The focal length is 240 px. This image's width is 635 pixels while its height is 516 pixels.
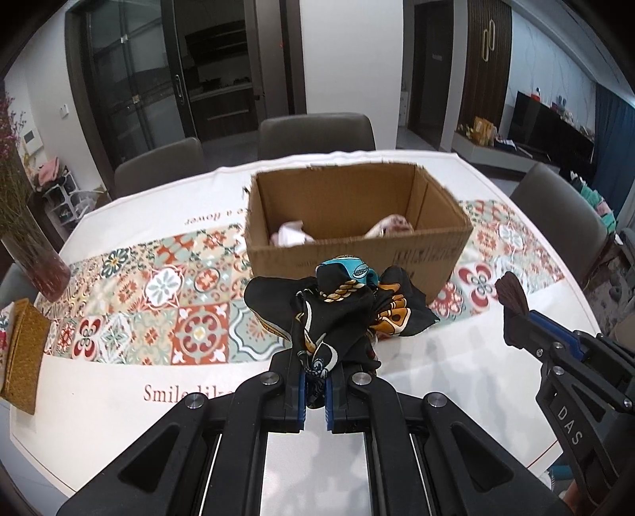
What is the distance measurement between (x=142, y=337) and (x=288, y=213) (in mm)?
313

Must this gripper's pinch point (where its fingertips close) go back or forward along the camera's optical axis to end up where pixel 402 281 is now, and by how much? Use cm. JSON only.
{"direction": "forward", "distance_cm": 3.8}

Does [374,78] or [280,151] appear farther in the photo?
[374,78]

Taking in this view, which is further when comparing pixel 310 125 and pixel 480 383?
pixel 310 125

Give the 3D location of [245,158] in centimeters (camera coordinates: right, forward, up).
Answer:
(-76.9, 242.2, 123.7)

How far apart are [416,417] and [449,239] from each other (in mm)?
208

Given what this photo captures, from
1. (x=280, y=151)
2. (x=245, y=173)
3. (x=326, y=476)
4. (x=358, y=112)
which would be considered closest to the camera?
(x=326, y=476)

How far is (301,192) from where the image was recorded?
1.083 feet

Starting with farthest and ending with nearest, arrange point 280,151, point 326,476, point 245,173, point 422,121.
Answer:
point 422,121, point 280,151, point 245,173, point 326,476

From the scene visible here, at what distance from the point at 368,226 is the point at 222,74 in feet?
12.393

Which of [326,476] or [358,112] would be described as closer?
[326,476]

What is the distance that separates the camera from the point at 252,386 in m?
0.073

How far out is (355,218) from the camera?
1.242ft

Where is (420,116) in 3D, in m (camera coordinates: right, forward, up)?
(1.555, 2.841, 2.270)

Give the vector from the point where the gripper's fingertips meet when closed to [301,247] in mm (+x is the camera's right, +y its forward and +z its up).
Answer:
(-11, 80, 54)

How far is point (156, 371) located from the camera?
281 mm

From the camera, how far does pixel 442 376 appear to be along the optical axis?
26.5 cm

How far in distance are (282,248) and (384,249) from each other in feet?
0.309

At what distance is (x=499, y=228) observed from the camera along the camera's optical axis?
0.450 meters

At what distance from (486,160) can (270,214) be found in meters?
2.675

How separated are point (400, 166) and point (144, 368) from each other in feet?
1.586

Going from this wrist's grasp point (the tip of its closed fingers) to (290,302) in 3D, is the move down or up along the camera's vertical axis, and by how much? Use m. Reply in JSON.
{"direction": "up", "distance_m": 0.018}

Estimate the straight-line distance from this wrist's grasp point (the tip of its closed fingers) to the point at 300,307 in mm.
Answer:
21

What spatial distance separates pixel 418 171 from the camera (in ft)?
1.014

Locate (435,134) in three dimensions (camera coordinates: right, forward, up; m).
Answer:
(1.595, 2.566, 1.782)

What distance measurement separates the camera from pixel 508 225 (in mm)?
457

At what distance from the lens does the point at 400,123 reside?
3160 mm
